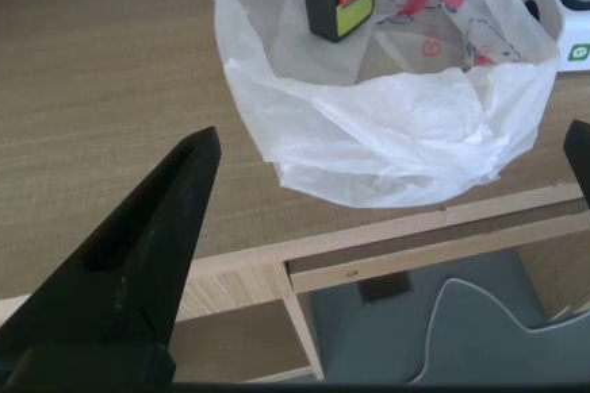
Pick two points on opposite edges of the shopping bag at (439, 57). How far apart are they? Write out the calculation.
Actual size: about 21.6 cm
Edge pixels: (221, 57), (559, 57)
Size in pixels = 559 - 221 = 338 px
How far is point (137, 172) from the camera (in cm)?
32.4
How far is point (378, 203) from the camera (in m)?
0.283
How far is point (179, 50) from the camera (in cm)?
39.7
